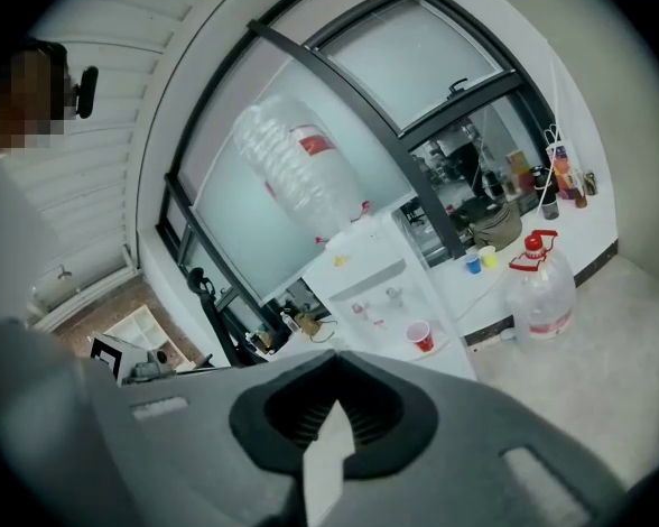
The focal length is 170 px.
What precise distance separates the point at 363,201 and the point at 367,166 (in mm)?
541

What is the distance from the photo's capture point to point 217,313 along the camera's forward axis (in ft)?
2.831

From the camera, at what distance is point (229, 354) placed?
79.7cm

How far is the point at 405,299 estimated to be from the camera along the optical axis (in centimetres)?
44.6

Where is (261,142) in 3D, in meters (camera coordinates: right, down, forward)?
(-0.188, -0.333, 0.399)

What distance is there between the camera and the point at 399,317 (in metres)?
0.475

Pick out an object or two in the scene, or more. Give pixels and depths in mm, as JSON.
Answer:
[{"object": "cup", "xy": [421, 336], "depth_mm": 418}]

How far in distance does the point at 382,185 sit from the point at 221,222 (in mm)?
1432

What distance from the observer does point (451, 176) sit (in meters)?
0.814

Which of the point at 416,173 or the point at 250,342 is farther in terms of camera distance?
the point at 250,342

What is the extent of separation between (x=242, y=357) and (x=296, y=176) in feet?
3.340

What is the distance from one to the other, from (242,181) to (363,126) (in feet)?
3.155

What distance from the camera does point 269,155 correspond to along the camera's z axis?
41.2 centimetres

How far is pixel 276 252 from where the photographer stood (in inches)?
52.97

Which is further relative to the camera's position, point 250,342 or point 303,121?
point 250,342

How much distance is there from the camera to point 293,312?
1592 mm

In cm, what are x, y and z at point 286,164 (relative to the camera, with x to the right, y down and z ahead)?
(-11.6, -26.5, 41.2)

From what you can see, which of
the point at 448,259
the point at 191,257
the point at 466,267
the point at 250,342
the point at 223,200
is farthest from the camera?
the point at 191,257
